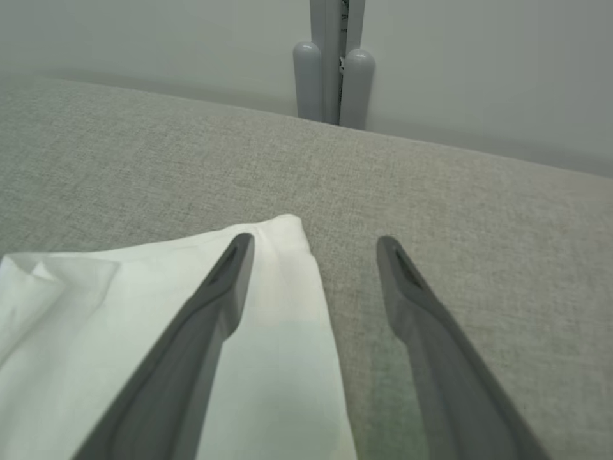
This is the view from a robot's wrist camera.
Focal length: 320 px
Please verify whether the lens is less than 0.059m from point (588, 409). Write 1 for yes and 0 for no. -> 0
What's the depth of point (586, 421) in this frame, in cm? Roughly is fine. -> 10
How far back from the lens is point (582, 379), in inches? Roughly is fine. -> 4
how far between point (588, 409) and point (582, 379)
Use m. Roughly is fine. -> 0.01
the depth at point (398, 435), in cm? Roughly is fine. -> 11
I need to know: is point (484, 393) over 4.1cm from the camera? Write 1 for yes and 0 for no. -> 1
